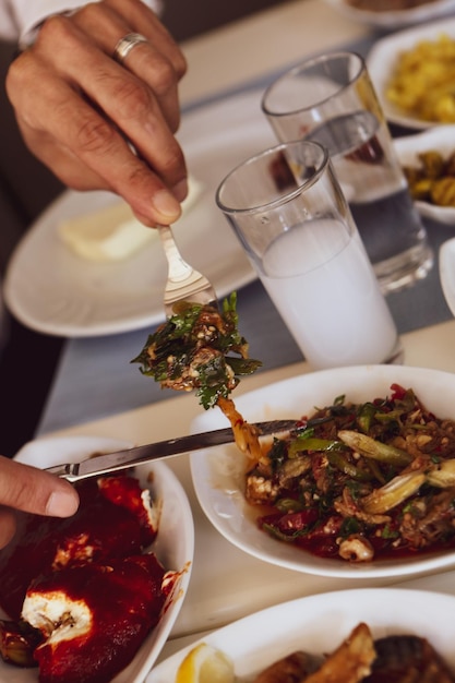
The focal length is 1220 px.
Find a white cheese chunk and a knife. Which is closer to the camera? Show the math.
White cheese chunk: pixel (114, 230), depth ≈ 89.9 cm
Knife: pixel (157, 452), depth ≈ 61.6 cm
Comparison: 61.6 < 89.9
Closer: knife
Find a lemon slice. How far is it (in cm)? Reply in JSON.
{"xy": [205, 667], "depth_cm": 54.0}
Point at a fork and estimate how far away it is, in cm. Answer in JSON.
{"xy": [182, 277], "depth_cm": 67.5}
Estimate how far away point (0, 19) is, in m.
1.051
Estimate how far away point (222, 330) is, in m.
0.617
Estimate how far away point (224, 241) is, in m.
0.858
